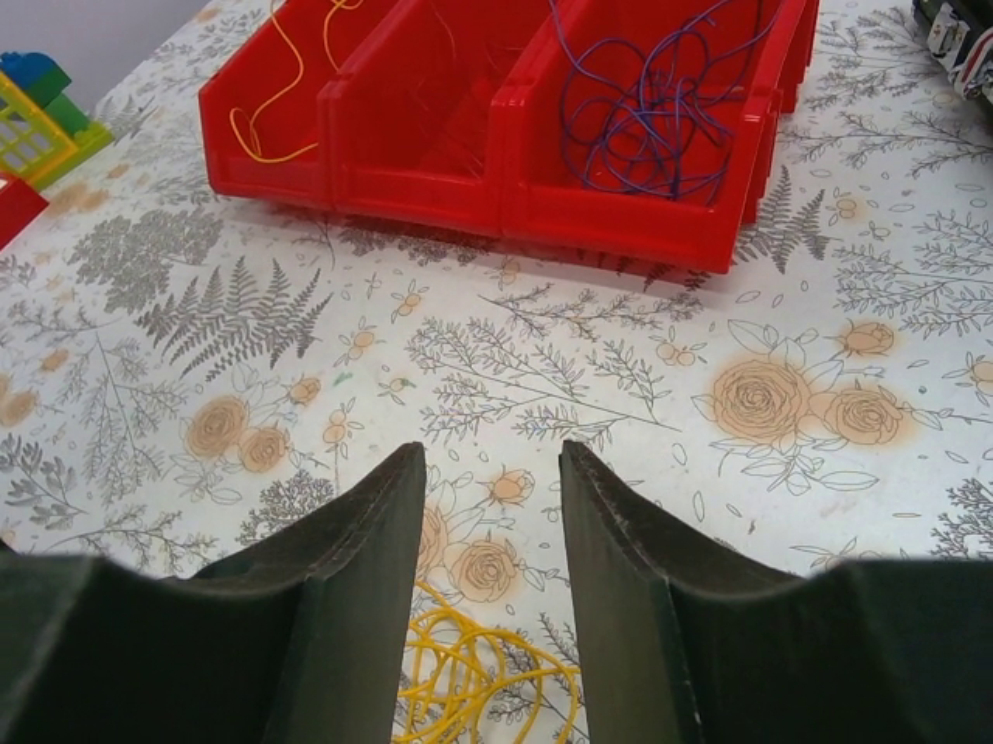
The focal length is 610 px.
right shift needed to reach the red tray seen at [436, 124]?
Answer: no
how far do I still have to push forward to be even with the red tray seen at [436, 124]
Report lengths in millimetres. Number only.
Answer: 328
